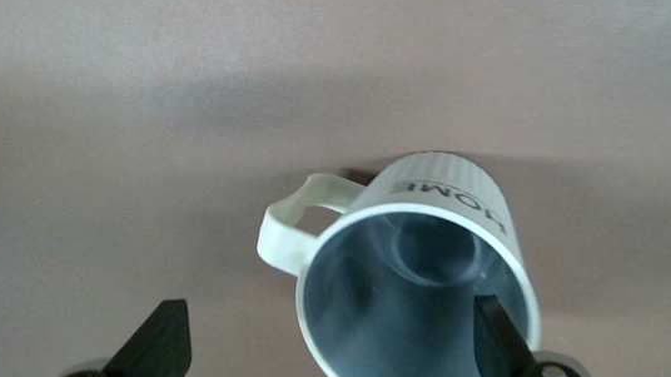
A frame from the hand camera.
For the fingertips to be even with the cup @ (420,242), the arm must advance 0.080 metres.
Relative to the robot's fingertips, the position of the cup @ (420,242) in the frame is higher.
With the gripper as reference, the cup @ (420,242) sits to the right.
